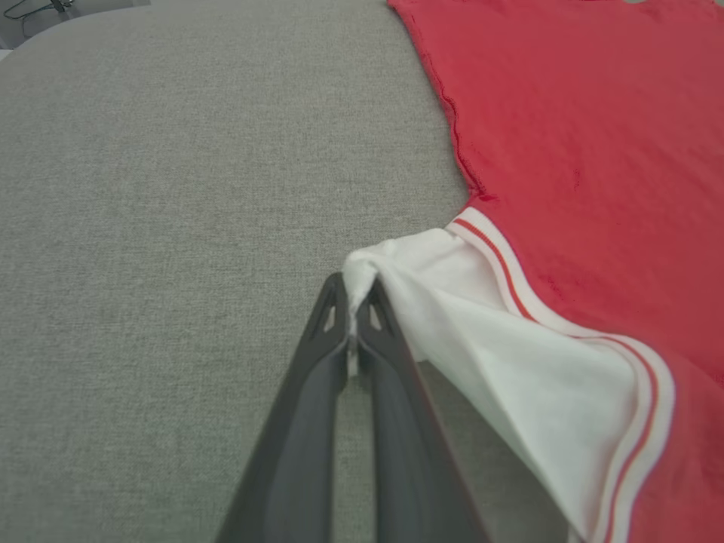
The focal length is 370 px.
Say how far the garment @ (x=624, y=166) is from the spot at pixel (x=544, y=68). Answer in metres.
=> about 0.099 m
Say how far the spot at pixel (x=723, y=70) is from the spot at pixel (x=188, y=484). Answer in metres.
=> about 0.420 m
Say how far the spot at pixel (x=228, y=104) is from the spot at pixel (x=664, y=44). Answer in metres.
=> about 0.333 m
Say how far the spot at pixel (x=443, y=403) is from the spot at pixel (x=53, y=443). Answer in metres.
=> about 0.148 m
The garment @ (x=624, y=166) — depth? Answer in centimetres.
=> about 20.8 cm
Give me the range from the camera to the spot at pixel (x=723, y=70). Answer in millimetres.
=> about 266 mm
